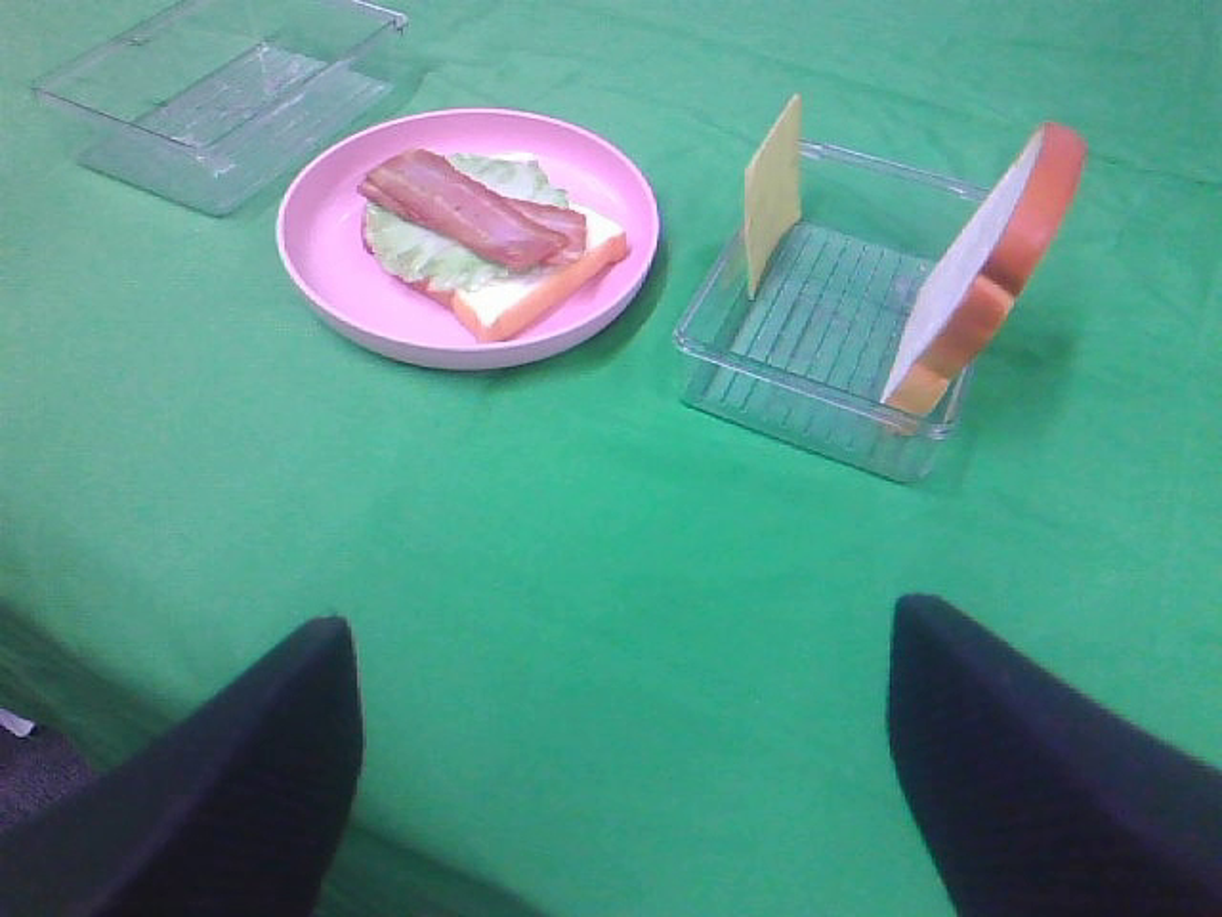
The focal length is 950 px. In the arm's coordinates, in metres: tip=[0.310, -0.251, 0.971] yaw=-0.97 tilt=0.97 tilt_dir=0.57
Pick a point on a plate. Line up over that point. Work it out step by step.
Plate: pixel (380, 316)
Where the gripper would land: below the image
Gap right in the image ≈ -0.102 m
Gap up in the image ≈ 0.289 m
Image right, in the arm's axes = (cos(yaw), sin(yaw)) = (cos(-0.97), sin(-0.97)) = (0.565, -0.825)
Image up, in the arm's axes = (-sin(yaw), cos(yaw)) = (0.825, 0.565)
Move = gap right * image right + gap up * image up = -0.102 * (0.565, -0.825) + 0.289 * (0.825, 0.565) = (0.181, 0.247) m
New position = tip + move = (0.310, -0.251) + (0.181, 0.247) = (0.491, -0.004) m
Length of the move = sqrt(0.181^2 + 0.247^2) = 0.306 m
Lined up before moving (within 0.02 m)? 0.306 >= 0.02, so no
